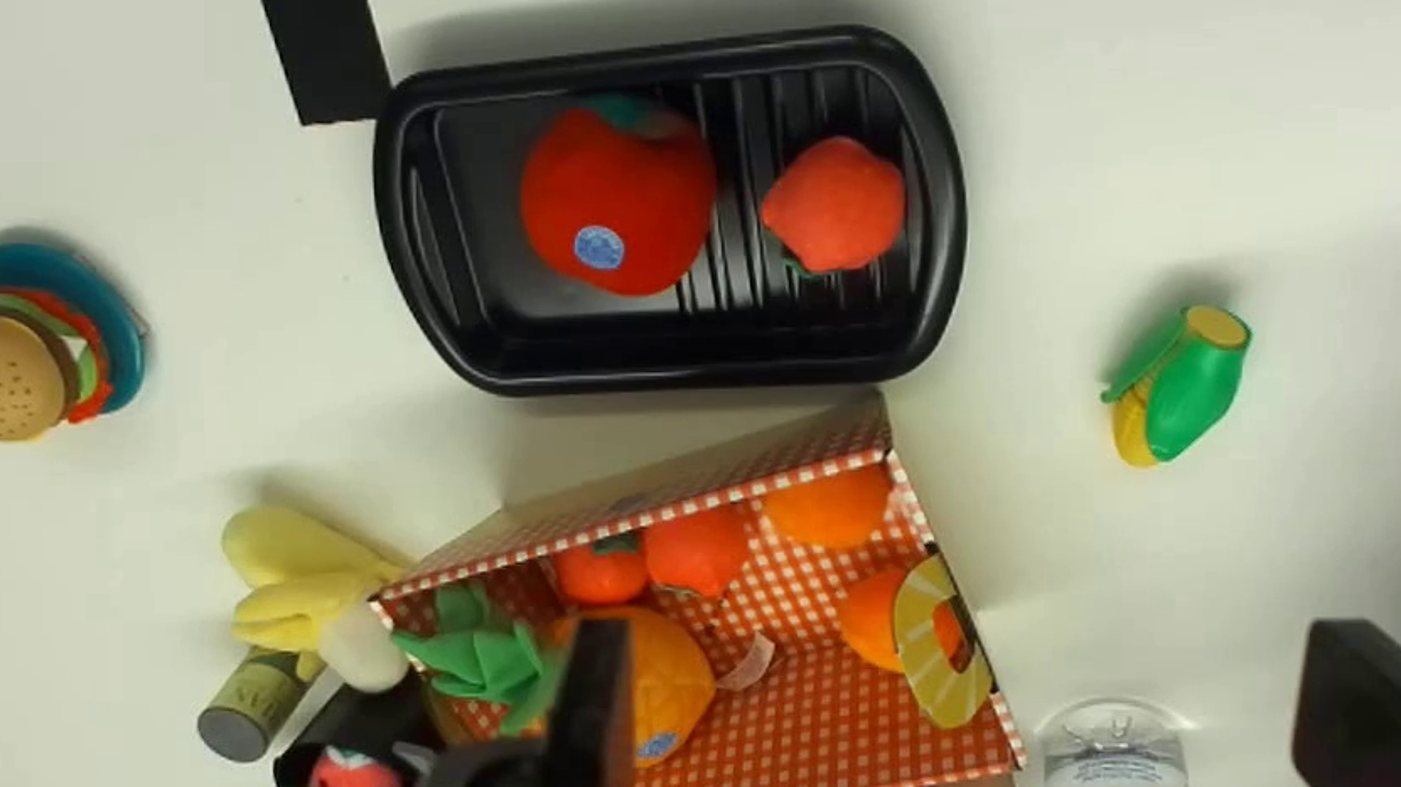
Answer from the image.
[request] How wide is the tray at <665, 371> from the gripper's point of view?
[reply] 15.1cm
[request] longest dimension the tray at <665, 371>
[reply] 26.4cm
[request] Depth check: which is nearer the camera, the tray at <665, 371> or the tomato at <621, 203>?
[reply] the tomato
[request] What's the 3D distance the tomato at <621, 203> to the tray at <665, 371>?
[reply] 10.6cm
